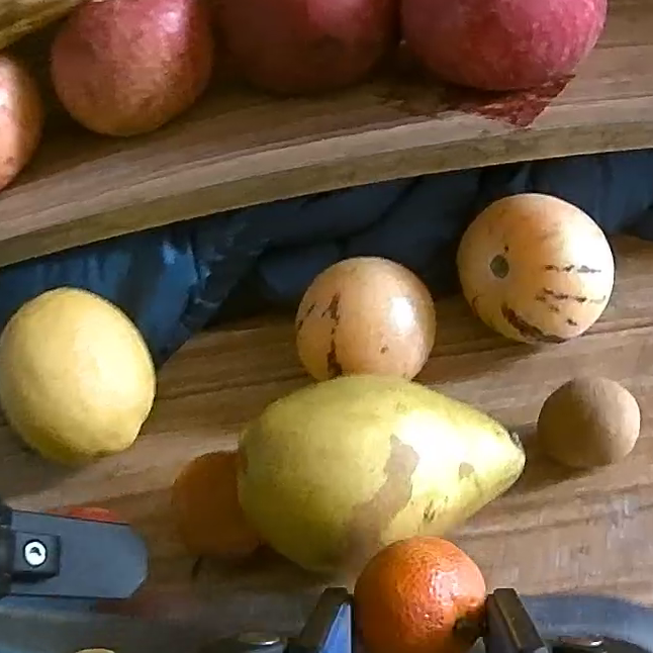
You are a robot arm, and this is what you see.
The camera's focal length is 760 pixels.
Prompt: The small brown fruit at x=588, y=422 — how wide is it in reality in meters? Leave out the unit.
Response: 0.029

Prompt: At what distance from the camera does the lemon at x=71, y=358 appear in meters? Leave out the unit.
Response: 0.216

Prompt: Which sits further from the lens, the small brown fruit at x=588, y=422 or the pear at x=358, y=463?
Response: small brown fruit

